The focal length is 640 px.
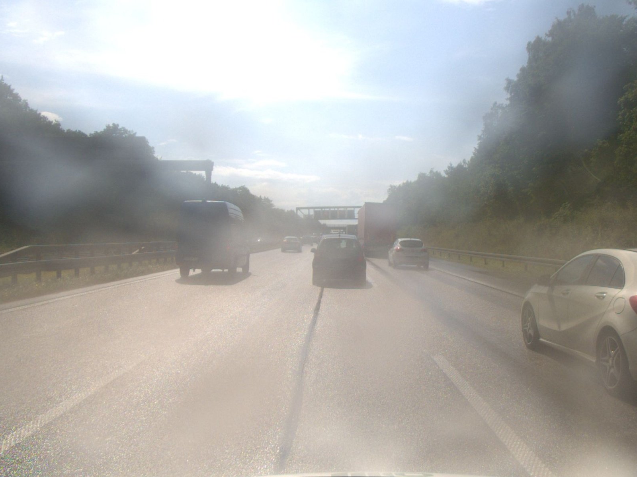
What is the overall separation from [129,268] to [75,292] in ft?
27.2

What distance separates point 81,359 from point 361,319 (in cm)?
557

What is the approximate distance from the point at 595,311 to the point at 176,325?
6.95m

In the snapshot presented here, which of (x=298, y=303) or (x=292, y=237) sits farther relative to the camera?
(x=292, y=237)

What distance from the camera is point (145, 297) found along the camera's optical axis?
1601 centimetres

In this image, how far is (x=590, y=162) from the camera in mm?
40524

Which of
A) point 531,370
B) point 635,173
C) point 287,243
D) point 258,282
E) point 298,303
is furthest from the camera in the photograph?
point 287,243

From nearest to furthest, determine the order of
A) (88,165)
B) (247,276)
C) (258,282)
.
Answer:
(258,282) < (247,276) < (88,165)

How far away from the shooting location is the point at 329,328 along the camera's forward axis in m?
10.7

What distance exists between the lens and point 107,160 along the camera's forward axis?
160 ft

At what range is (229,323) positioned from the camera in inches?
439

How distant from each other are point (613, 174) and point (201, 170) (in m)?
28.2

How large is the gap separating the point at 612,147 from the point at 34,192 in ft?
210

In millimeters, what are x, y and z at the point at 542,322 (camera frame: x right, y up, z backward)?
(3019, -1084, -8549)

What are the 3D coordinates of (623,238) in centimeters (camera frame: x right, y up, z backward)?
(1331, 1, -2749)

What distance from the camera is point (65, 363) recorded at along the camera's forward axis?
8080 mm

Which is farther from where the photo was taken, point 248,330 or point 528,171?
point 528,171

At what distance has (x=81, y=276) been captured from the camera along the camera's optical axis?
2119 cm

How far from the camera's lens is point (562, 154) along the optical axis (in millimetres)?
41828

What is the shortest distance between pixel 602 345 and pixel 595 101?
38.6 metres

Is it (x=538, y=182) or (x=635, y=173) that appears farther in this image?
(x=538, y=182)

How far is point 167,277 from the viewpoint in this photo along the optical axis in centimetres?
2400

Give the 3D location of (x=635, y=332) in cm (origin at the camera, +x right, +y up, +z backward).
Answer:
(295, -84, -587)
